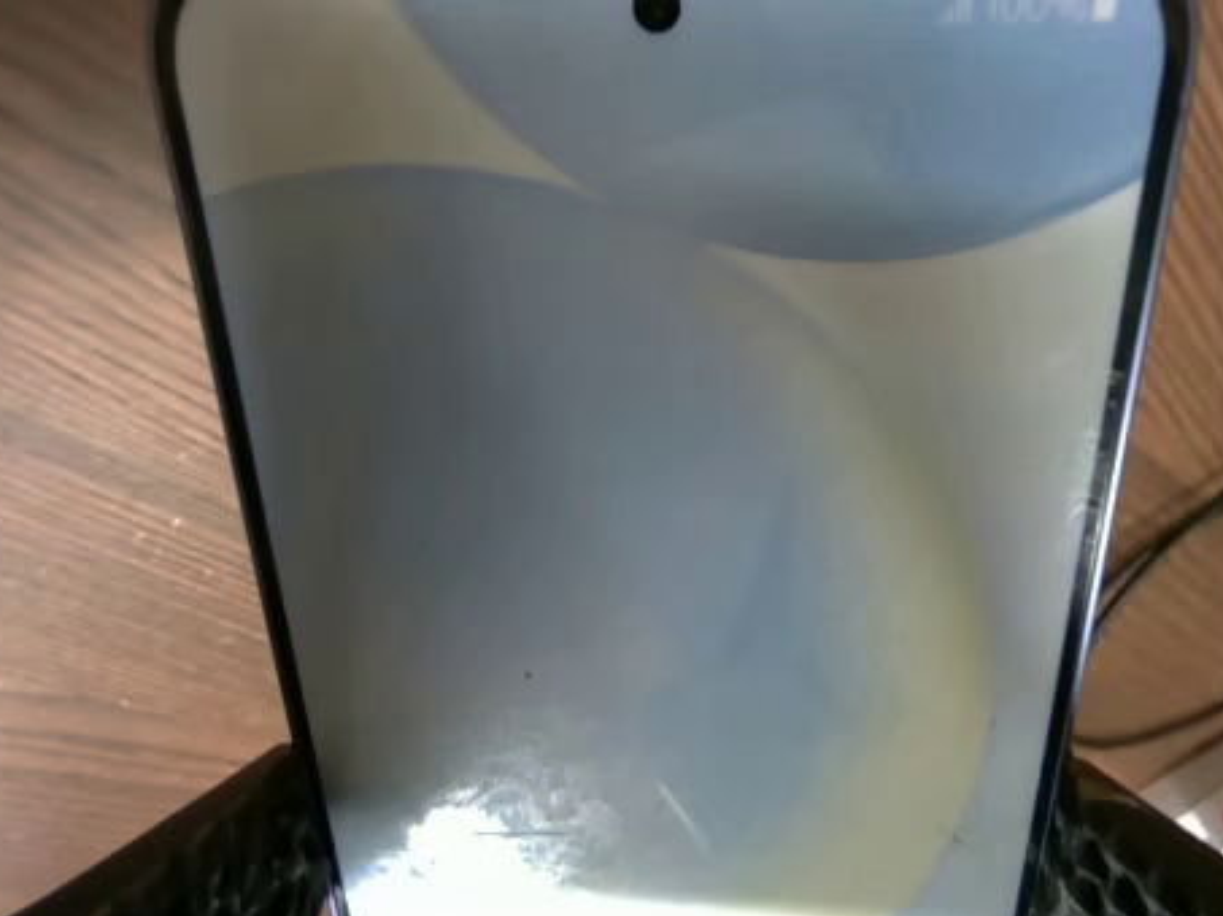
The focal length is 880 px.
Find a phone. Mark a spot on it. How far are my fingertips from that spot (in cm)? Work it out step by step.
Where the fingertips would meet: pixel (687, 798), depth ≈ 9.5 cm
Phone: pixel (673, 268), depth ≈ 6.7 cm
Ahead = object depth − fingertip depth = 6.7 − 9.5 = -2.8 cm
Right of the fingertips ≈ -0.1 cm
Down from the fingertips ≈ -5.0 cm
Distance = √(ahead² + right² + down²) = √((-2.8)² + (-0.1)² + (-5.0)²) = 5.7 cm
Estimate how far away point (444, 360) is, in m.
0.07
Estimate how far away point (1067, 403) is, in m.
0.07
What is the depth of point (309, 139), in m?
0.06
